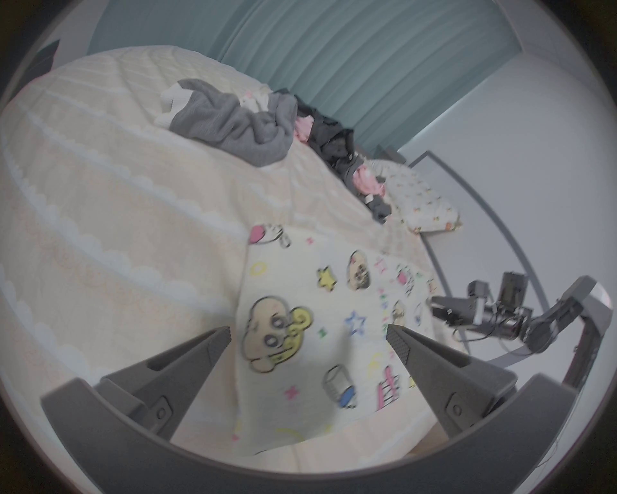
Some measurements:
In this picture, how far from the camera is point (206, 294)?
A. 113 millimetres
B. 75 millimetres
A
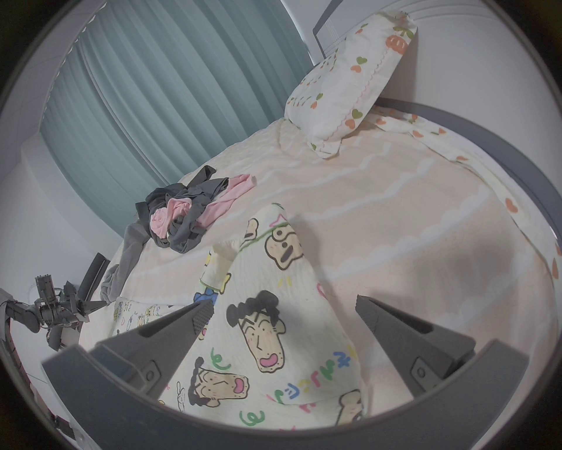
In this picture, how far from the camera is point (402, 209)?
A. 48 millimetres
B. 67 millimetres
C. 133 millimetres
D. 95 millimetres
C
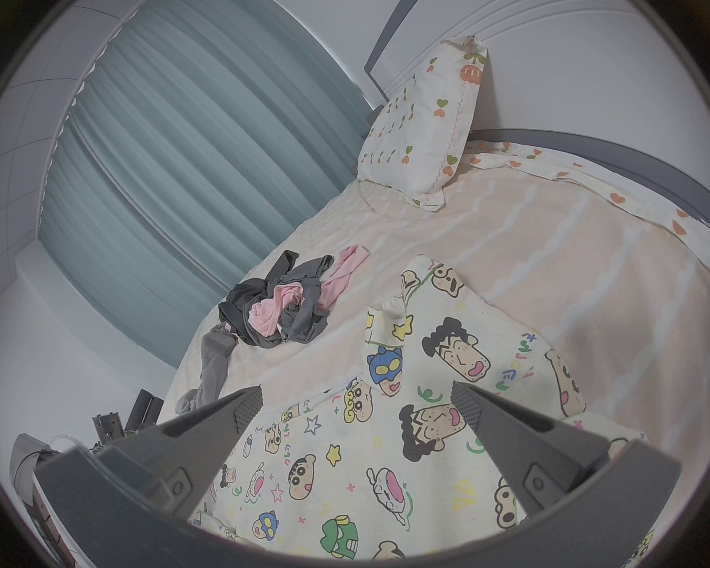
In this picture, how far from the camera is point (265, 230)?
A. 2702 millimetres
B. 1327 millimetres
B
